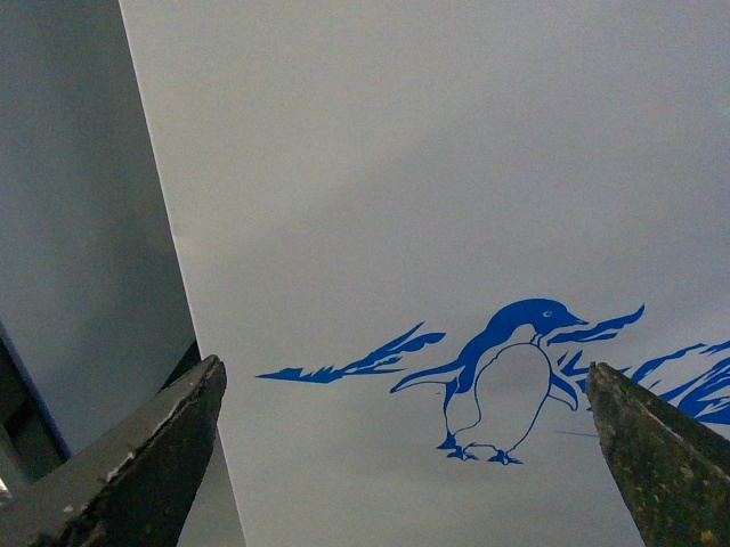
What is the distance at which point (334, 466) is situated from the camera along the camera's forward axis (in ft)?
1.006

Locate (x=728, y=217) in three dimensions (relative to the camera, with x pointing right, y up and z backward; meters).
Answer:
(0.162, 0.028, -0.201)

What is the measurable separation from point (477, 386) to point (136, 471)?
8.59 inches

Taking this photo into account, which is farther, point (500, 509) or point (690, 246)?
point (500, 509)

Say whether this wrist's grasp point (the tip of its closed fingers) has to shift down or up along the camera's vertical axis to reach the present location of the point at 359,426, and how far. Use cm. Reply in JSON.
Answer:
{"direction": "down", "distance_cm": 7.0}

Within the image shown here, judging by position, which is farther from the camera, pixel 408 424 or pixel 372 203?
pixel 408 424

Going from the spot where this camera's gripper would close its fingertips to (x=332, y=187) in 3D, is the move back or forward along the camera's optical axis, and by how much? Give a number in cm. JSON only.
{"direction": "forward", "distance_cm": 10.7}

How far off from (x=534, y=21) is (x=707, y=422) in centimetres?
24.0

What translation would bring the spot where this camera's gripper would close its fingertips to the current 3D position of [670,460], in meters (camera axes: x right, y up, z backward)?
(0.043, -0.009, 0.025)

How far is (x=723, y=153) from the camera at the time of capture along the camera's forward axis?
0.188 meters

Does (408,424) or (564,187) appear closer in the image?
(564,187)

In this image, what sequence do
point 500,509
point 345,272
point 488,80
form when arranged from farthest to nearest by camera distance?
point 500,509 → point 345,272 → point 488,80

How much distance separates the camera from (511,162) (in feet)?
0.644

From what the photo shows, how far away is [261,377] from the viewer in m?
0.274

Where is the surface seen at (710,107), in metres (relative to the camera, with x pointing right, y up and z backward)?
(0.138, 0.069, -0.180)

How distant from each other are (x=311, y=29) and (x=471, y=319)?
0.154 metres

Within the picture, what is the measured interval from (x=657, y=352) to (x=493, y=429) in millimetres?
100

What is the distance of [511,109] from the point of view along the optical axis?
0.610 ft

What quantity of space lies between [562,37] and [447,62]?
44 mm

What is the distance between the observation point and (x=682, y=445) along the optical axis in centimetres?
7.4

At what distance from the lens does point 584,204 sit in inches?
8.01

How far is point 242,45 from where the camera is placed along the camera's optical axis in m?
0.181

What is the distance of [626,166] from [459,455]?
19.3 centimetres

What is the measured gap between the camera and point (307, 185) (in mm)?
209

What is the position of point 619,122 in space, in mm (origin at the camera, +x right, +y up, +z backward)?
(105, 65, -185)

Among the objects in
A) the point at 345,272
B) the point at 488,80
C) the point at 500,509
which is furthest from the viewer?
the point at 500,509

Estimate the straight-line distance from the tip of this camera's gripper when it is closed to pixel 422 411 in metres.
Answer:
0.183
